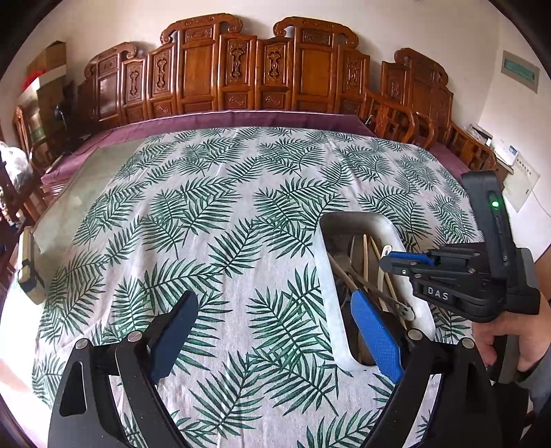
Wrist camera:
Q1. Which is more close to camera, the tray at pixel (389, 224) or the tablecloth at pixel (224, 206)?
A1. The nearer one is the tray.

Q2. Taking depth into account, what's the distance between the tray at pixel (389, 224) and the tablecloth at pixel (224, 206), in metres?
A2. 0.279 m

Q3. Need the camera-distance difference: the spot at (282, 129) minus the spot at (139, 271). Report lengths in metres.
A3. The spot at (282, 129) is farther by 0.348 m.

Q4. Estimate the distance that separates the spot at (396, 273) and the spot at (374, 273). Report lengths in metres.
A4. I get 0.090 m.

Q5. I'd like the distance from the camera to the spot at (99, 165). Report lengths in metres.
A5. Around 0.479 m.

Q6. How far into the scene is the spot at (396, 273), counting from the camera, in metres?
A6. It's about 0.197 m away.

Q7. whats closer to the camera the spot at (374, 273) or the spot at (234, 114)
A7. The spot at (374, 273), I think.

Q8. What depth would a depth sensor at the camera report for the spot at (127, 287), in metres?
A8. It's roughly 0.251 m from the lens.

